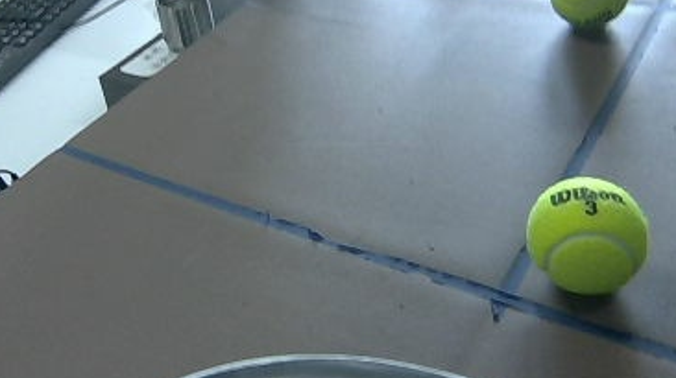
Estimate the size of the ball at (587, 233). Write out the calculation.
Real size ≈ 6.5 cm
Endpoints: (548, 273), (628, 194)
Size in the image = sqrt((628 - 548)^2 + (273 - 194)^2) = 112 px
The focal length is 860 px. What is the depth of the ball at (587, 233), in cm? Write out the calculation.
Distance from the camera = focal length * real size / size in the image = 860 * 6.5 / 112 = 49.9 cm
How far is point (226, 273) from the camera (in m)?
0.581
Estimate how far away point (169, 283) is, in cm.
58.1
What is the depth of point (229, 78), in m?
0.807
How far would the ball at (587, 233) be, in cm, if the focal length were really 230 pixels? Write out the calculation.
Distance from the camera = focal length * real size / size in the image = 230 * 6.5 / 112 = 13.3 cm
